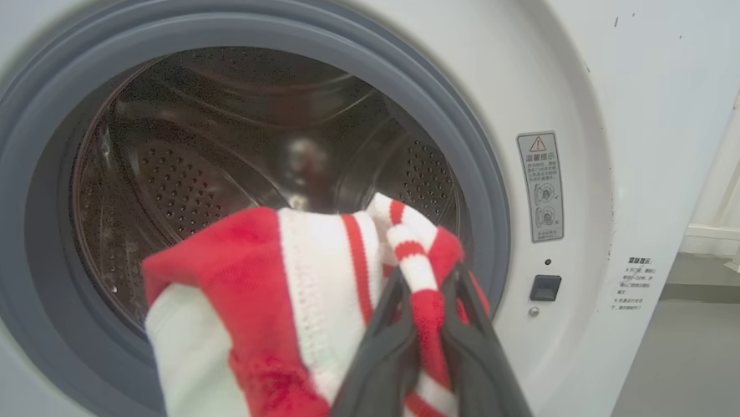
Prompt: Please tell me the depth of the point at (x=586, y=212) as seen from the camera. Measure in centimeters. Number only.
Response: 27.5

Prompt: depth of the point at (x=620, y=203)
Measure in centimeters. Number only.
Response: 26.0

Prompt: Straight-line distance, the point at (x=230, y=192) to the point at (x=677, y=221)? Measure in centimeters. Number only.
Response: 57.0

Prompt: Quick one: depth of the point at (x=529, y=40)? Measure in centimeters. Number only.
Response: 23.7

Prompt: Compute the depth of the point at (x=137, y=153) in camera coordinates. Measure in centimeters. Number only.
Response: 61.8

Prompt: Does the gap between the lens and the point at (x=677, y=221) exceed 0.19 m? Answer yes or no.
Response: yes

